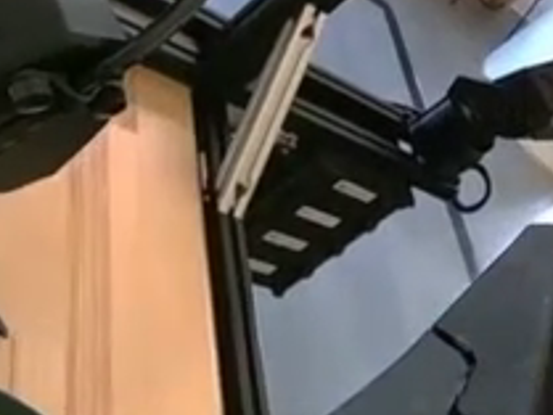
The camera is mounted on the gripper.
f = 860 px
Prompt: What's the camera depth reading for the spot at pixel column 199, row 80?
a: 7.7 inches
b: 4.2 inches
c: 14.0 inches
d: 25.7 inches
Response: d: 25.7 inches

Prompt: How far does the spot at pixel column 215, row 72 lie from the point of view of this shot?
a: 38.2 inches
b: 25.5 inches
c: 86.0 inches
d: 57.3 inches
Response: b: 25.5 inches

Prompt: Which one is less deep in the scene, the spot at pixel column 326, row 395 or the spot at pixel column 11, row 226?
a: the spot at pixel column 11, row 226
b: the spot at pixel column 326, row 395
Response: a: the spot at pixel column 11, row 226

Prompt: closer to camera: the spot at pixel column 435, row 144 or the spot at pixel column 445, row 239?
a: the spot at pixel column 435, row 144
b: the spot at pixel column 445, row 239
Response: a: the spot at pixel column 435, row 144

Prompt: Work out how far the spot at pixel column 11, row 226 is from the spot at pixel column 469, row 70.
a: 122.9 inches
b: 235.6 inches
c: 64.1 inches
Response: a: 122.9 inches

Prompt: Report the depth value at the spot at pixel column 469, row 70.
a: 134.8 inches
b: 84.4 inches
Response: a: 134.8 inches

Prompt: Compute the norm of the vector from the spot at pixel column 215, row 72 to the spot at pixel column 199, row 80.
Response: 0.5 inches

Prompt: Straight-line distance, the spot at pixel column 445, row 239 to the spot at pixel column 435, row 144?
a: 73.7 inches
b: 281.3 inches
c: 144.0 inches
d: 37.7 inches
Response: a: 73.7 inches

